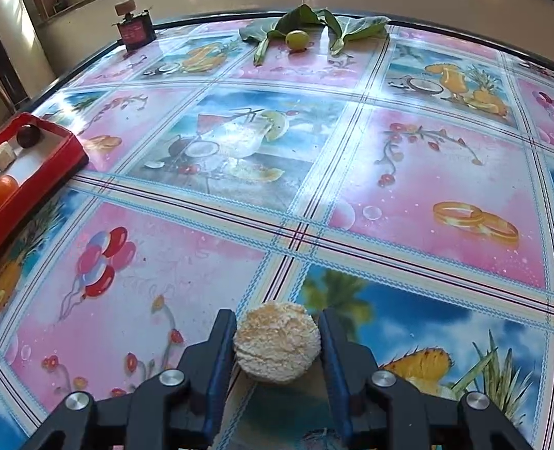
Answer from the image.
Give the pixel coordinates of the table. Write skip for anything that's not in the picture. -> <408, 188>
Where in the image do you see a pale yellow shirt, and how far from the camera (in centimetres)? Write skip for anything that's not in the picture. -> skip
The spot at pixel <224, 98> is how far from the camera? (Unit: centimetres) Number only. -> 24.5
